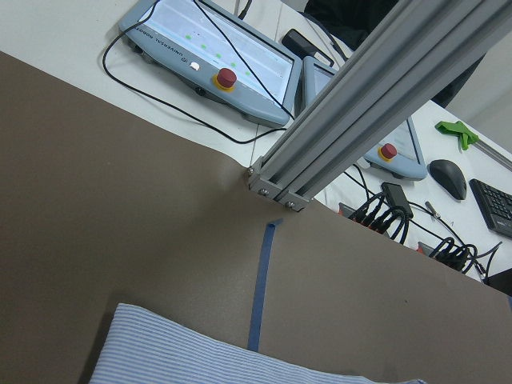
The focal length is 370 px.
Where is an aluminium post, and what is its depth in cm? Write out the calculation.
Position in the image: (351, 105)
Edge pixels: (350, 58), (402, 120)
Size in the image = √((402 − 350)² + (120 − 58)²) = 81 px
True size ≈ 6.4 cm
Distance from the camera = focal length × true size ÷ size in the image = 370 × 6.4 ÷ 81 = 29.2 cm
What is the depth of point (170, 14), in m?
0.608
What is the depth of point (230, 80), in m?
0.567
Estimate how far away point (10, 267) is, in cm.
24.4
